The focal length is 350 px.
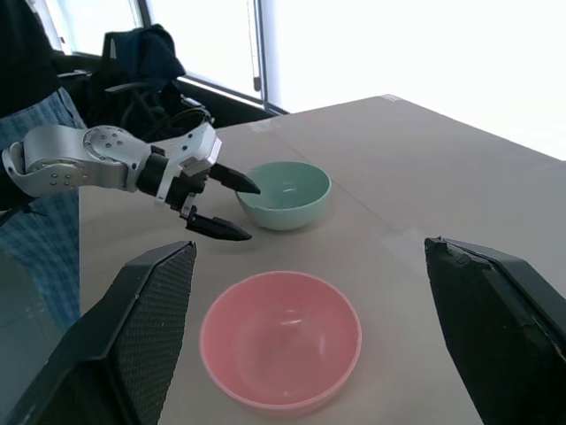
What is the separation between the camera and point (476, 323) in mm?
74

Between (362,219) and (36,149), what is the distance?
389mm

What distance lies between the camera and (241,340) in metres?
0.323

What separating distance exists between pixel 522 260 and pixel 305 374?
26.4cm

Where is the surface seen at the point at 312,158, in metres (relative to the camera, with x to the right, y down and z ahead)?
(0.063, -0.100, 0.641)

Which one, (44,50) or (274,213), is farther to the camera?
(44,50)

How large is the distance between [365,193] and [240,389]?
35.0 centimetres

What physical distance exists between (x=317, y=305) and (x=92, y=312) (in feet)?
0.994

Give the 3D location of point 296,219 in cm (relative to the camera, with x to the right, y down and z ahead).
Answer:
(2.3, 0.8, 44.3)

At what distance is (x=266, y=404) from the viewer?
0.904 feet

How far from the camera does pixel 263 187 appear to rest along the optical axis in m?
0.508

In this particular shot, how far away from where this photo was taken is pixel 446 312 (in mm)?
88

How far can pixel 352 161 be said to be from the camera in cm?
62.0

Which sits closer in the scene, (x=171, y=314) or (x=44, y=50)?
(x=171, y=314)

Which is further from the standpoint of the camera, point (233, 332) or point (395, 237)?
point (395, 237)

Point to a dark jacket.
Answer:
[146,53]

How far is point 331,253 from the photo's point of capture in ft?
1.412

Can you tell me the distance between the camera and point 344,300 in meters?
0.319
